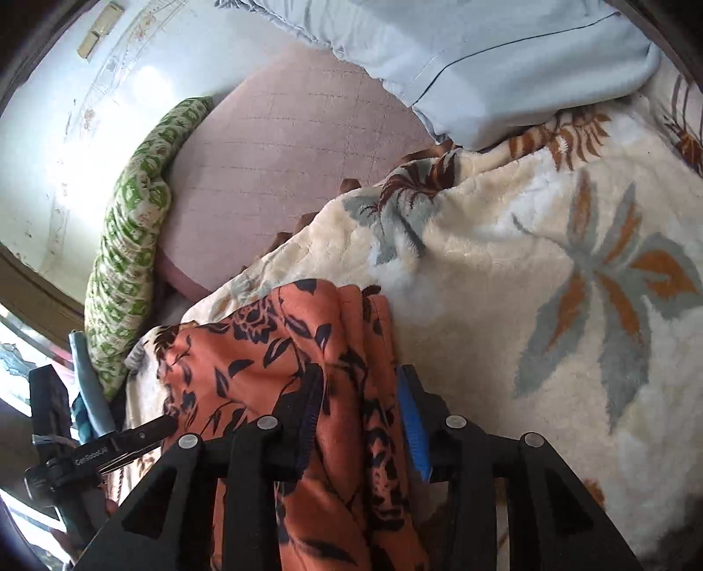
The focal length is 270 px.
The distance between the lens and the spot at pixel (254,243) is 355 millimeters.
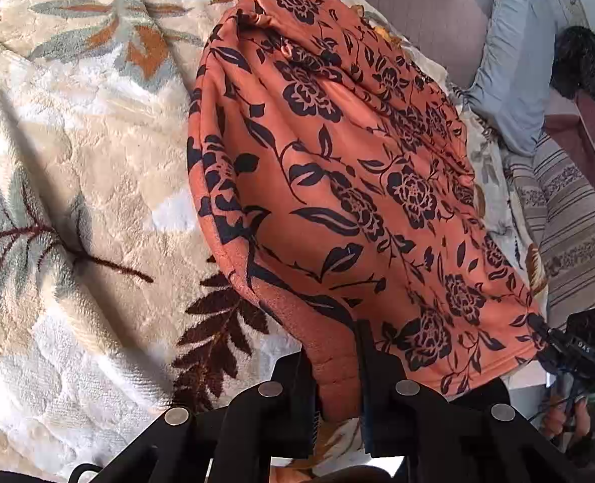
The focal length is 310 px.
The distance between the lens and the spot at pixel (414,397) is 70 millimeters.
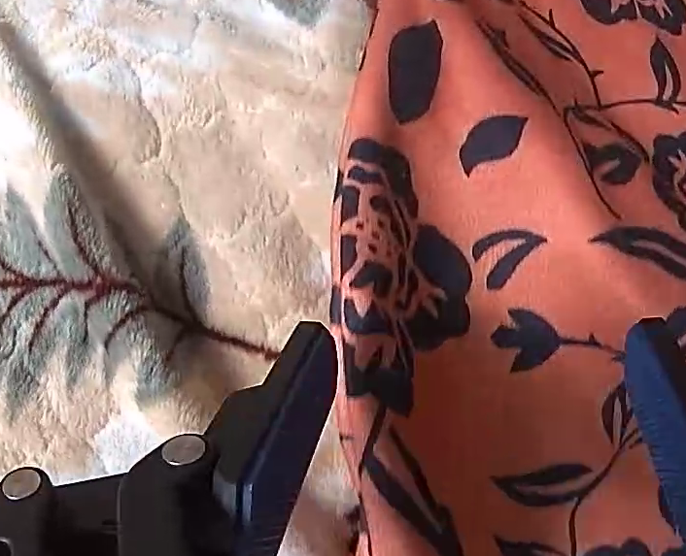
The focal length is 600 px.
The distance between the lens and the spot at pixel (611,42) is 224 millimeters.
